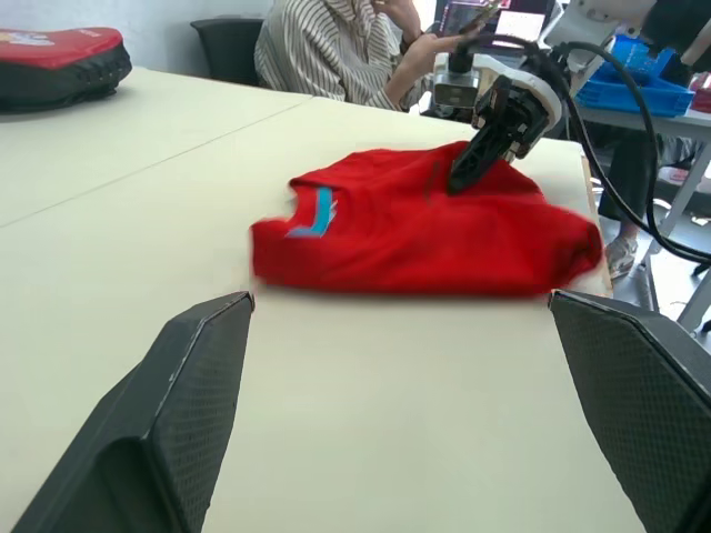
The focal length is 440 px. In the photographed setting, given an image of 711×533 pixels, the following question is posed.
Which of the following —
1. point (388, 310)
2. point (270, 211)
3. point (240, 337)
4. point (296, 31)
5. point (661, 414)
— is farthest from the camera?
point (296, 31)

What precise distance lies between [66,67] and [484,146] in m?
0.47

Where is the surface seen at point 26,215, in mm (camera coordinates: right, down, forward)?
(-228, -34, 299)

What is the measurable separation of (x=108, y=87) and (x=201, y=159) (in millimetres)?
239

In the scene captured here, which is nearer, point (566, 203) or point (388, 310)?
point (388, 310)

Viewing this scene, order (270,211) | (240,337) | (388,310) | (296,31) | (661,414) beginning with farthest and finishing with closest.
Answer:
(296,31)
(270,211)
(388,310)
(240,337)
(661,414)

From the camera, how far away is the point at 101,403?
0.199 feet

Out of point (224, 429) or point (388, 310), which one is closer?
point (224, 429)

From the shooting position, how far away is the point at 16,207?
0.31m

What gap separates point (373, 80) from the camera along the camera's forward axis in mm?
973

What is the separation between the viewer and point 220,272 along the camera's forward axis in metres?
0.26

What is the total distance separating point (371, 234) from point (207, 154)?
0.23 meters

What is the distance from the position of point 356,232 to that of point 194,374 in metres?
0.23

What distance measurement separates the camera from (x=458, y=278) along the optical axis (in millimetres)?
255

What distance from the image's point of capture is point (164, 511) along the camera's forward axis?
60 mm

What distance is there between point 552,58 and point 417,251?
0.725 ft

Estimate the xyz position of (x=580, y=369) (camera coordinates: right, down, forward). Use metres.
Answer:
(0.046, 0.021, 0.089)

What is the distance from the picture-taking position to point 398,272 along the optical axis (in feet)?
0.83

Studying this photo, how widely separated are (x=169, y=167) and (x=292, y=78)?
0.65 m

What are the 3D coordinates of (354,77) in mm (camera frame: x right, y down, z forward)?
(-2, -411, 953)

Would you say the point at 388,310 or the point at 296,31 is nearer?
the point at 388,310

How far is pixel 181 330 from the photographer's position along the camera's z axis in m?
0.07

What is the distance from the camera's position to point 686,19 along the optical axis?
328 millimetres
